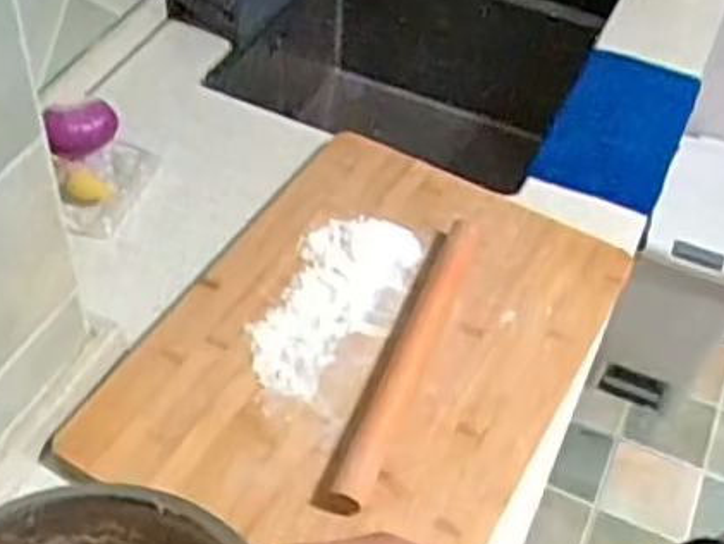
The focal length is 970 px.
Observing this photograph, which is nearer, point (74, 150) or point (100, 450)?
point (100, 450)

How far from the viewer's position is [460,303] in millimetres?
853

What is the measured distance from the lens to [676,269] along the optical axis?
4.858 feet

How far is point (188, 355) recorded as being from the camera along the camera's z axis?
2.602 ft

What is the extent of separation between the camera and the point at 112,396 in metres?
0.759

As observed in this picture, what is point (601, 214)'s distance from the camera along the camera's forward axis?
0.982 meters

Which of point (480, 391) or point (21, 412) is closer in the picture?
point (21, 412)

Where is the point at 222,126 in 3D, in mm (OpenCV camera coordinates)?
(-148, -154, 1025)

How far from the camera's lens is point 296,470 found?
2.436 ft

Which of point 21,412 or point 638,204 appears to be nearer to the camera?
point 21,412

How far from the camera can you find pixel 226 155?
1010 mm

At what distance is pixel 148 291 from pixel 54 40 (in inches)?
12.13

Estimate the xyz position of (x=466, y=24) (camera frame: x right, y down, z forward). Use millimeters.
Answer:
(137, -324, 1285)

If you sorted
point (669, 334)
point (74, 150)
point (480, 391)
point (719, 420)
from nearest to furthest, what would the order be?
1. point (480, 391)
2. point (74, 150)
3. point (669, 334)
4. point (719, 420)

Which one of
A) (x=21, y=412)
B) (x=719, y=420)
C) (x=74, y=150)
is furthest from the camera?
(x=719, y=420)

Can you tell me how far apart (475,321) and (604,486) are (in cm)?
94.7

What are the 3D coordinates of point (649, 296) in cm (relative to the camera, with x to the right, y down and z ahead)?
(44.2, 3.8, 152.4)

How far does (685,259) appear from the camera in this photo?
1.482 m

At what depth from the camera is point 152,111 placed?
0.990m

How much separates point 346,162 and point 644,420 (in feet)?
3.323

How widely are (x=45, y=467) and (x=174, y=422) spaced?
10.4 cm

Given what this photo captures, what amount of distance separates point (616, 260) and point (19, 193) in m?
0.538

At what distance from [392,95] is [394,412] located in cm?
71.1
